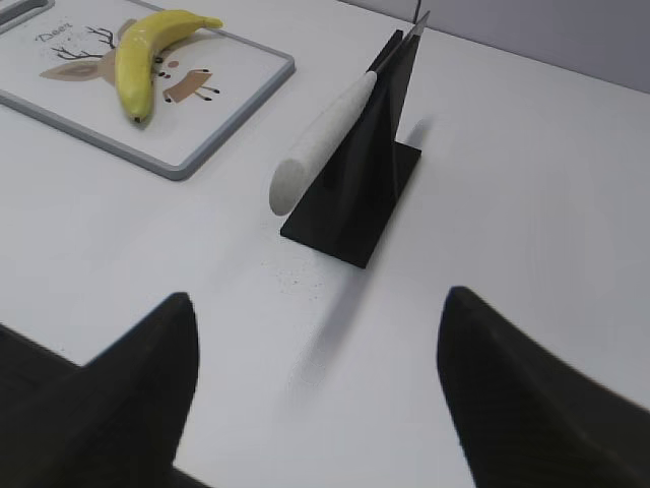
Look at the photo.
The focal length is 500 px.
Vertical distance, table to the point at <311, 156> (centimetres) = 15
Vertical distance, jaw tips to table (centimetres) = 23
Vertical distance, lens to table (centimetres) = 34
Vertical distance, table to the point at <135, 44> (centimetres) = 4
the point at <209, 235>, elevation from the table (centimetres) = 0
